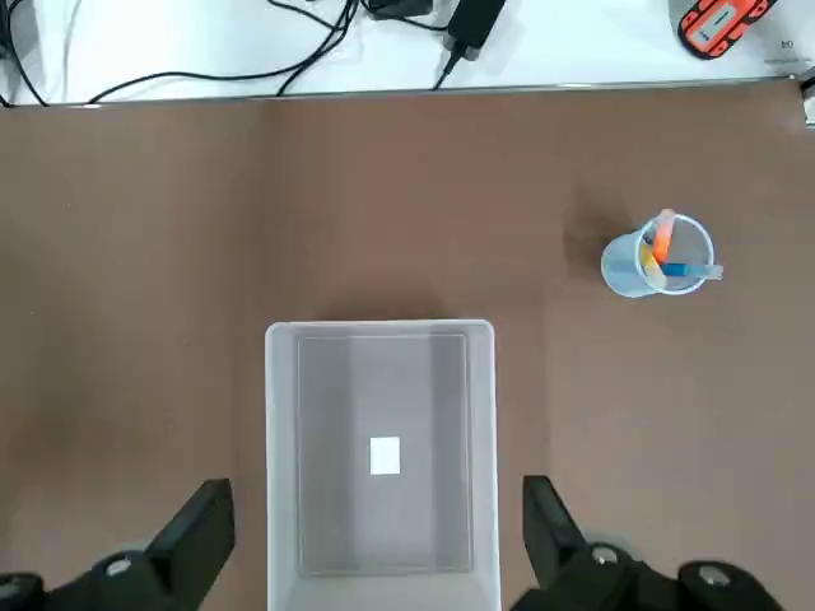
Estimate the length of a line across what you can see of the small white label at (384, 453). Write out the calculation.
Physical size ≈ 4.3 cm
Endpoints: (384, 438), (384, 474)
Size in the image = 474 - 438 = 36 px
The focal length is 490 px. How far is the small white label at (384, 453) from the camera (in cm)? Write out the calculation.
Depth = focal length * physical size / size in the image = 490 * 4.3 / 36 = 58.5 cm
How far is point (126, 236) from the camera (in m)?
0.61
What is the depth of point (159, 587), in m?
0.10
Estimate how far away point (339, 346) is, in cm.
61.0
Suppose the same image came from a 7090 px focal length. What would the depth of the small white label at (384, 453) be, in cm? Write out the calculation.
Depth = focal length * physical size / size in the image = 7090 * 4.3 / 36 = 846.9 cm
